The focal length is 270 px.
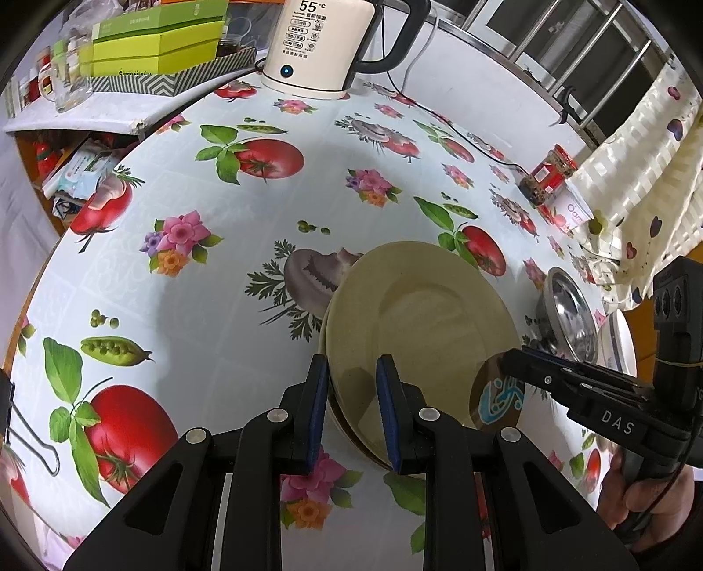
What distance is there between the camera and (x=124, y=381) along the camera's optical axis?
0.359 ft

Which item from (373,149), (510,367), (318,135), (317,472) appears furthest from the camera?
(373,149)

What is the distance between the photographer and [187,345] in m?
0.134

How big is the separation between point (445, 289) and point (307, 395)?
12.5 centimetres

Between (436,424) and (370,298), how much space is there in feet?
0.281

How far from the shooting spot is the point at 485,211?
12.53 inches

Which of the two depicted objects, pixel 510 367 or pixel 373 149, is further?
pixel 373 149

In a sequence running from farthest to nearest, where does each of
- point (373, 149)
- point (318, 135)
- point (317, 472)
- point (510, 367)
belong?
point (373, 149)
point (318, 135)
point (510, 367)
point (317, 472)

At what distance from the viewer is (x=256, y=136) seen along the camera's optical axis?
23.4 centimetres

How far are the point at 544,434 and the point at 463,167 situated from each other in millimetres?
384

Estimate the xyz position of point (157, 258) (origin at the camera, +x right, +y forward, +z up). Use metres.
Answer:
(-0.129, 0.147, 0.024)

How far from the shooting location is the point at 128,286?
0.132 m

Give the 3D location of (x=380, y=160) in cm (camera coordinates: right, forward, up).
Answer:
(3.6, 28.2, 15.4)

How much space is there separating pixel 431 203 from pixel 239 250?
0.676 ft

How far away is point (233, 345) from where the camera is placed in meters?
0.145

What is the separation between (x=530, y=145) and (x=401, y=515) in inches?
33.01

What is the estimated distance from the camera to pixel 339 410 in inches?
4.55

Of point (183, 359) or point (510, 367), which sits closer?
point (183, 359)

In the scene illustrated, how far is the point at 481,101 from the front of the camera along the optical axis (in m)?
0.494

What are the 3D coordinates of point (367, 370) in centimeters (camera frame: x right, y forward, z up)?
(0.9, 12.5, -3.6)

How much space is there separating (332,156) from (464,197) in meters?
0.177

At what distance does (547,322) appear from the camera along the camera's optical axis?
233 millimetres

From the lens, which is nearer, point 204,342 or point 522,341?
point 204,342
